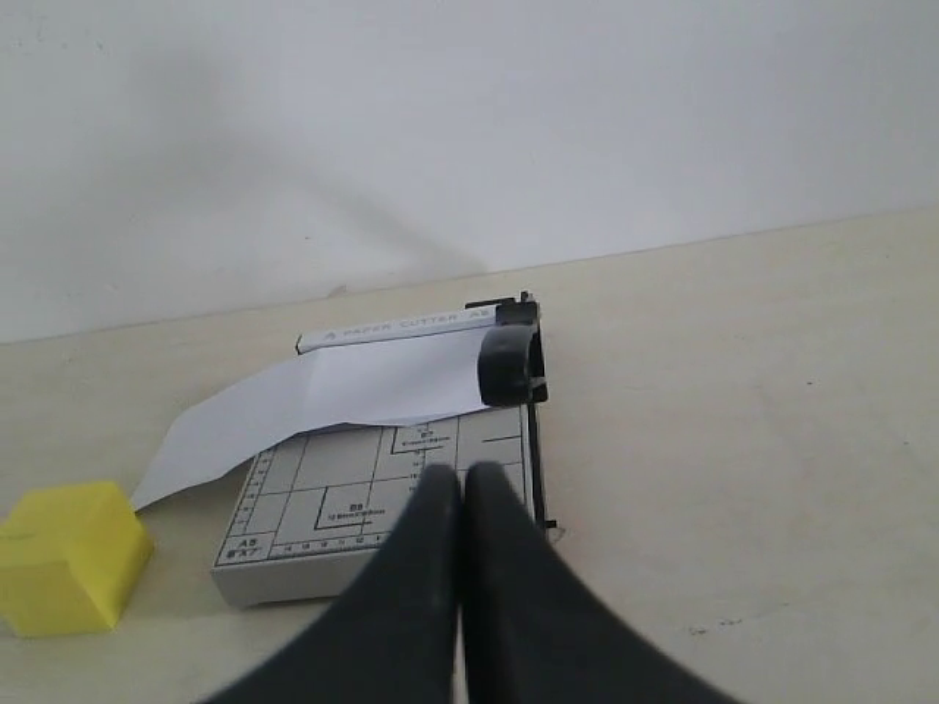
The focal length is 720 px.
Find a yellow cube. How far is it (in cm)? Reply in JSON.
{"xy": [77, 549], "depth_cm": 40.9}
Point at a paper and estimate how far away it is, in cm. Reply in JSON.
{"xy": [413, 380], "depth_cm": 51.1}
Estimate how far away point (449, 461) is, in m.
0.436
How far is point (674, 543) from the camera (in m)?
0.401
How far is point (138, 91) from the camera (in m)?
0.634
